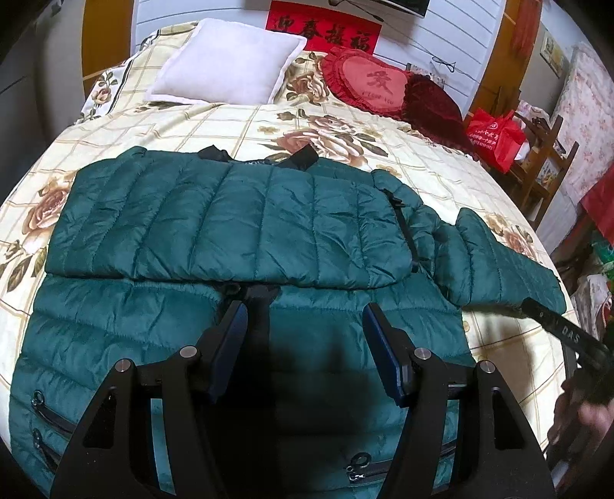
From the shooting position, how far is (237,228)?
0.597 ft

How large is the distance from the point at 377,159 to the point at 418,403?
0.461 metres

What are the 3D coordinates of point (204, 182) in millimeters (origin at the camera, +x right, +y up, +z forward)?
(-96, 67, 210)

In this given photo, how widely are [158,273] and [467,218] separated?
34.0 centimetres

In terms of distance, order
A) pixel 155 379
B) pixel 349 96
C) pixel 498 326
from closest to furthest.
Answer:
pixel 155 379, pixel 498 326, pixel 349 96

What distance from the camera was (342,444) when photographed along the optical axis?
116 mm

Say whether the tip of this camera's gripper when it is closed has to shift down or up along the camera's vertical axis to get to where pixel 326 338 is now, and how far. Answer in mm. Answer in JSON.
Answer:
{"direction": "down", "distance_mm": 30}

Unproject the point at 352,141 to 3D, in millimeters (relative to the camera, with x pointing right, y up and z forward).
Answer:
(106, 242, 473)

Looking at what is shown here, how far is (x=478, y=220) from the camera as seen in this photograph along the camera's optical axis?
0.244 m

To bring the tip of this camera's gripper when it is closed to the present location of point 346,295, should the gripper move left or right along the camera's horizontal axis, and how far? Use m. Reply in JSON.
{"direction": "right", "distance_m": 0.037}

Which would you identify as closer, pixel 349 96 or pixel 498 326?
pixel 498 326

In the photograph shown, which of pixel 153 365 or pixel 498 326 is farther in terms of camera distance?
pixel 498 326

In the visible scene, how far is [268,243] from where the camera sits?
182mm

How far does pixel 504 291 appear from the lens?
7.51 inches

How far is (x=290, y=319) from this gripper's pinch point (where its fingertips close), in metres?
0.045

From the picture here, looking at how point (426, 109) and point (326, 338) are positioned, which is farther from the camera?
point (426, 109)

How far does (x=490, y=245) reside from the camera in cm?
21.5

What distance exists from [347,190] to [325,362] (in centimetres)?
17.8

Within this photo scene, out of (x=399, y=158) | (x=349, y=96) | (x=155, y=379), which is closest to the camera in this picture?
(x=155, y=379)

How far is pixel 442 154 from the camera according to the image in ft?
1.934

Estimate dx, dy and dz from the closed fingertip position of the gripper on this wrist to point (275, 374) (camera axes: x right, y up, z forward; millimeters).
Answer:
(-18, -47, 12)

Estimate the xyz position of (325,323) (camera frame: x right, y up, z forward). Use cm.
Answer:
(1.7, -5.5, 17.7)

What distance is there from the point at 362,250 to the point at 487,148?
120.6cm

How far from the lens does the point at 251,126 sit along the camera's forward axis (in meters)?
0.437

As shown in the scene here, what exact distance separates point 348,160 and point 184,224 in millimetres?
326

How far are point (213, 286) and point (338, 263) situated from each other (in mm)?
104

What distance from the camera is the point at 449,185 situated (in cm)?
44.2
